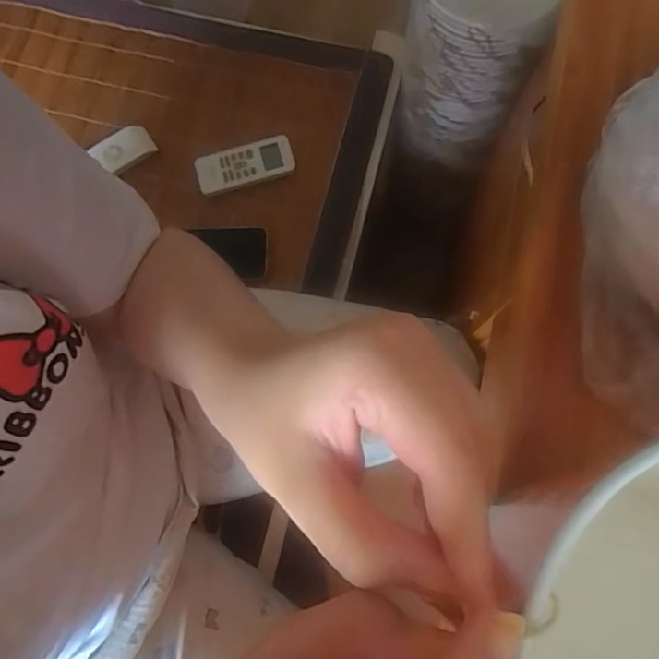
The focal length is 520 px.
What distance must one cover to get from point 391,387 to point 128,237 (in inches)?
9.83

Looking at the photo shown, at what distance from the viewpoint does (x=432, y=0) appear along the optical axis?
1.931ft

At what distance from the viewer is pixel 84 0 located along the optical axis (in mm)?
787

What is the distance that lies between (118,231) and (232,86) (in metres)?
0.500

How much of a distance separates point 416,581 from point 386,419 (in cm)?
4.6

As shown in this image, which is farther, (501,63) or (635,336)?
(501,63)

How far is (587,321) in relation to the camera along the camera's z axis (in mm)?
292

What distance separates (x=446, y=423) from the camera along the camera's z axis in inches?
5.87

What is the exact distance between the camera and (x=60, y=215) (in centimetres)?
29.1

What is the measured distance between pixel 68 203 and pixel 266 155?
43.7 cm

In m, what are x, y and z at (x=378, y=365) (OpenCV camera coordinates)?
(0.015, 0.011, 0.159)

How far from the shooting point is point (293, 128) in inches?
28.17

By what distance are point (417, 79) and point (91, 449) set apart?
1.953ft

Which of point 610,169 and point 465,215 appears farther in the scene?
point 465,215

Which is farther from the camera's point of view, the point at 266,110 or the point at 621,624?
the point at 266,110

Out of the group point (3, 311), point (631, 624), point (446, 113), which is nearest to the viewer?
point (3, 311)

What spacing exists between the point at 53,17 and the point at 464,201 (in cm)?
73.8

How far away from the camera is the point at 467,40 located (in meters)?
0.585

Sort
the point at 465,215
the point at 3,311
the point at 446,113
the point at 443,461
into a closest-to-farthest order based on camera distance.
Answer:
1. the point at 443,461
2. the point at 3,311
3. the point at 446,113
4. the point at 465,215

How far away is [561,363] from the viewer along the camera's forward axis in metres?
0.292

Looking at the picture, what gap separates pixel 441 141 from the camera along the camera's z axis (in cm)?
77.3

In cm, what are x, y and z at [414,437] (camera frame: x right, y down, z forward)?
(2.5, 3.1, 15.2)

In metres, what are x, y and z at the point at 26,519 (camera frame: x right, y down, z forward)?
(-0.173, 0.108, 0.294)
